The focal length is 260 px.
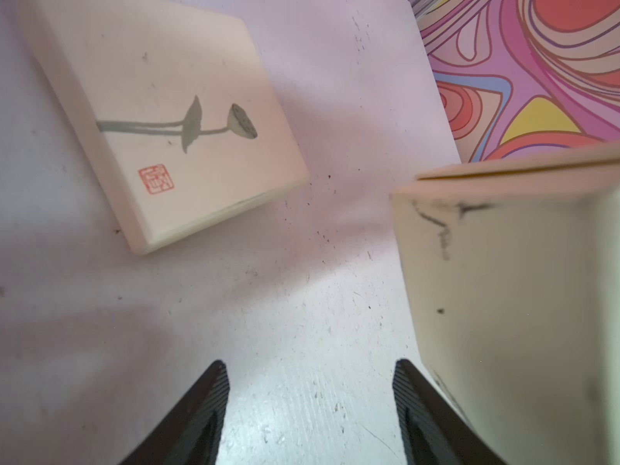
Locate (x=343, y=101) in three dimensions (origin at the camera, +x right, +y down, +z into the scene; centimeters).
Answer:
(3.5, -12.5, 26.3)

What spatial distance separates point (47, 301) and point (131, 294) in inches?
0.96

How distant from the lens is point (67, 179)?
0.332ft

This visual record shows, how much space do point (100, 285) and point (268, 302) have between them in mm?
79

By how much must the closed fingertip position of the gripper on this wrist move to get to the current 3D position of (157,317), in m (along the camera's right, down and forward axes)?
(-0.066, -0.015, 0.016)

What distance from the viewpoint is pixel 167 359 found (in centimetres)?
11.1

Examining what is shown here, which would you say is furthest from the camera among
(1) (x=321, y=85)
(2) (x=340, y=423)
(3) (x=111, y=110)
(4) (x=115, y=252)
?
(1) (x=321, y=85)

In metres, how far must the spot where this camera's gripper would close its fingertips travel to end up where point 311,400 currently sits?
0.076

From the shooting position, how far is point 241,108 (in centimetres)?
12.2

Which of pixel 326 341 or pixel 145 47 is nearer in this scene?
pixel 145 47

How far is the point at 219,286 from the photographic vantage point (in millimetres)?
134

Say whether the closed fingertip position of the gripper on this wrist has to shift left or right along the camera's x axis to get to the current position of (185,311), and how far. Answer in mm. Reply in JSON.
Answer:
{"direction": "left", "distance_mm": 58}

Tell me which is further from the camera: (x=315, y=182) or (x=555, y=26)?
(x=555, y=26)

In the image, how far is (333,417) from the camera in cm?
16.6

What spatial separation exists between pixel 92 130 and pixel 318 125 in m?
0.170

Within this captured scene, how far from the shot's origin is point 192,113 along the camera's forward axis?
0.340 feet

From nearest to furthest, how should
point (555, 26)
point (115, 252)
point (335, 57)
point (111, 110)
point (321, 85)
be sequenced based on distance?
point (111, 110)
point (115, 252)
point (321, 85)
point (335, 57)
point (555, 26)

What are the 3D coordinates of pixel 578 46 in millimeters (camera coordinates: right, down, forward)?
(463, -300, 442)

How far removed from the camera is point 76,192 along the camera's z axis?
0.335 ft

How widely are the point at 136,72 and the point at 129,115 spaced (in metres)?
0.017

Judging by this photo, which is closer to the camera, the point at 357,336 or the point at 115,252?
the point at 115,252

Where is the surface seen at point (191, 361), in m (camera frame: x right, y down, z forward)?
(-0.053, 0.054, 0.117)

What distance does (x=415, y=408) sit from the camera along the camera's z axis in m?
0.077

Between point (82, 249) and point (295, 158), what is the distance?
9.9 centimetres

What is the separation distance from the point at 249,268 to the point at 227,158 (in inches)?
2.41

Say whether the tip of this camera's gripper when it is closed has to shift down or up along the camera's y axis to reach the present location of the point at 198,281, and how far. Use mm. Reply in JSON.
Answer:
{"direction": "up", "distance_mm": 27}

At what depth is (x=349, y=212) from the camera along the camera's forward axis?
227 millimetres
